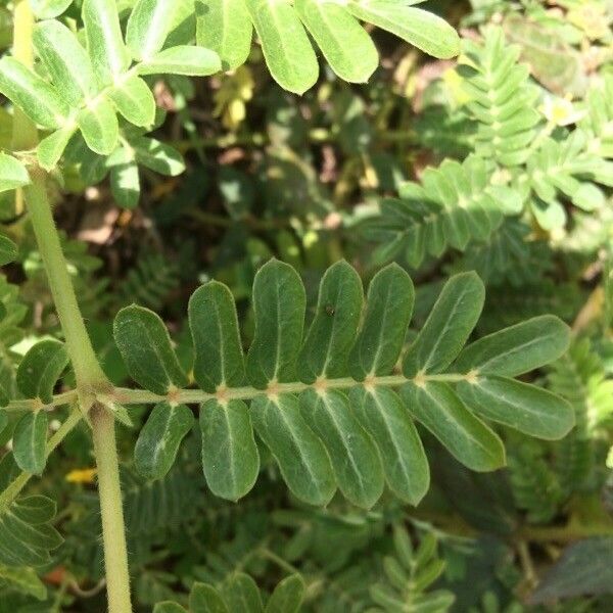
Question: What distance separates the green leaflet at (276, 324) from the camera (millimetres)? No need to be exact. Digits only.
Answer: 147

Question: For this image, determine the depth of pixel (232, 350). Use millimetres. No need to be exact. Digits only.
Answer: 147

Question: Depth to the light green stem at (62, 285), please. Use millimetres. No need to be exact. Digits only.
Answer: 147

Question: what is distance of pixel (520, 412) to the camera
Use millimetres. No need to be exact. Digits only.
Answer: 146

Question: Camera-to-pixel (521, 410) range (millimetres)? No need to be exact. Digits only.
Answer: 146

